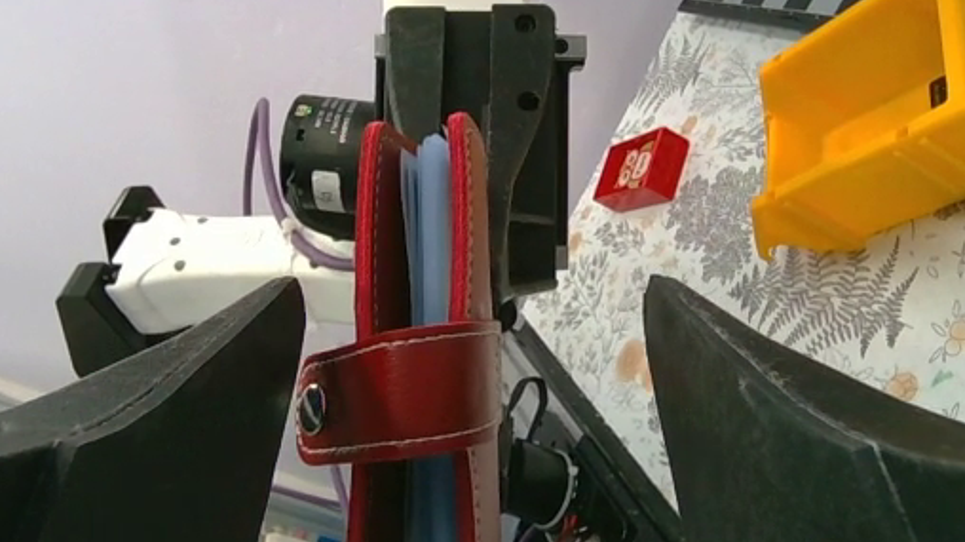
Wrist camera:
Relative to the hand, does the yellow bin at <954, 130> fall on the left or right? Right.
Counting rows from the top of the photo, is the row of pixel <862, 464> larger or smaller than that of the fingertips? Larger.
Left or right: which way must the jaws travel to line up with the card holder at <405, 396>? Left.
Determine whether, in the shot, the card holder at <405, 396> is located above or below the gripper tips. Below.
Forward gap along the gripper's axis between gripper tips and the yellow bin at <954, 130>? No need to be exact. 18 centimeters.
